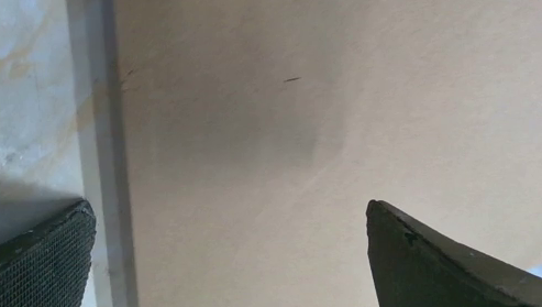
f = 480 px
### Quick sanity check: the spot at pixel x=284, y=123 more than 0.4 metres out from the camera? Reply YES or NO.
NO

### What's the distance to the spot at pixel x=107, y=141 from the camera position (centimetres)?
Estimated at 13.4 centimetres.

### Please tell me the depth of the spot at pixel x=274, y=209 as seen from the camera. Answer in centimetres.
19.9 centimetres.

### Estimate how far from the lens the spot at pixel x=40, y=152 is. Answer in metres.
That's 0.113 metres.

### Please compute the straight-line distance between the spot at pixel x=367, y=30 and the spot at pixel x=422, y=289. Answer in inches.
Approximately 3.6 inches.

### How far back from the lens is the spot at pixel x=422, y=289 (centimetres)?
Approximately 10.8 centimetres.

